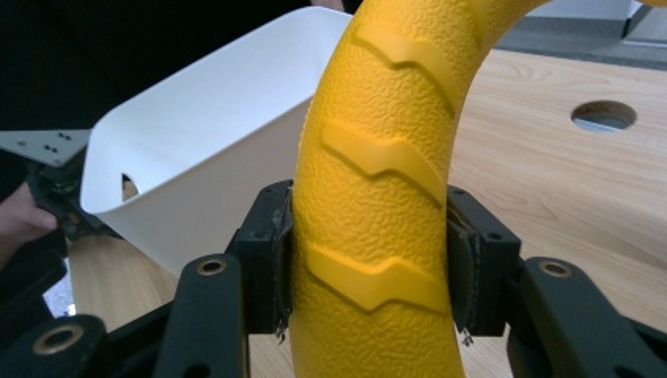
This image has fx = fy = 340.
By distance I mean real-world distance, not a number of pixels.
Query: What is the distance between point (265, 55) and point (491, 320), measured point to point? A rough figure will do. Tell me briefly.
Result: Best guess: 36 centimeters.
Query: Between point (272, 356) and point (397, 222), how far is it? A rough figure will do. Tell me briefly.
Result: That's roughly 24 centimeters.
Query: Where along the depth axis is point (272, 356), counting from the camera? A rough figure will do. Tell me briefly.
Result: That's 27 centimeters.
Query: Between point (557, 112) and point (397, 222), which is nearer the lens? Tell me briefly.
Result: Point (397, 222), it seems.
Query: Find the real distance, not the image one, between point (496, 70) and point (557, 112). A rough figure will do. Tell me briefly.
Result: That's roughly 11 centimeters.
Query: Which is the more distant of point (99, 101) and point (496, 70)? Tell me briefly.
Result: The farther one is point (99, 101).
